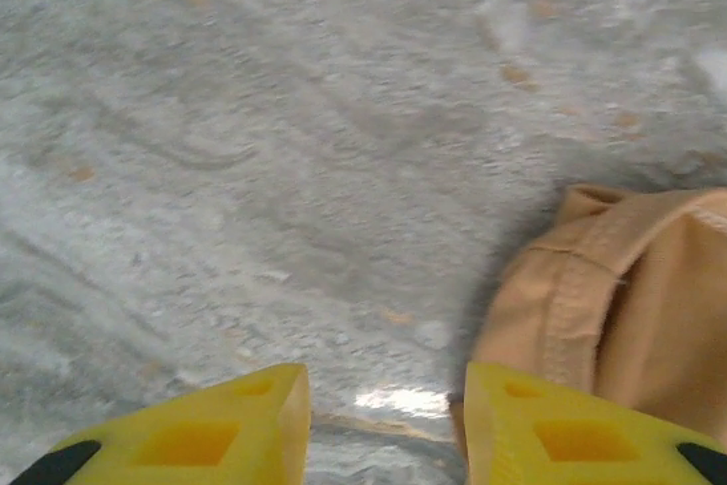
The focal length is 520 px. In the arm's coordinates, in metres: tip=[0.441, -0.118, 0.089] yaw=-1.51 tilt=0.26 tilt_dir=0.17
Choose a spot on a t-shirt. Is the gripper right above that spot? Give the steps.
T-shirt: at (665, 302)
Spot straight below the gripper: (391, 268)
Gap right in the image: about 0.074 m
Gap up in the image: about -0.002 m
Image right, in the arm's axes = (cos(yaw), sin(yaw)) = (cos(-1.51), sin(-1.51)) = (0.061, -0.998)
Image up, in the arm's axes = (-sin(yaw), cos(yaw)) = (0.998, 0.061)
Move = gap right * image right + gap up * image up = 0.074 * (0.061, -0.998) + (-0.002) * (0.998, 0.061) = (0.003, -0.074) m
New position = tip + move = (0.441, -0.118) + (0.003, -0.074) = (0.444, -0.192) m
Length of the move = sqrt(0.003^2 + (-0.074)^2) = 0.074 m
Lined up (within 0.02 m)? 0.074 >= 0.02, so no
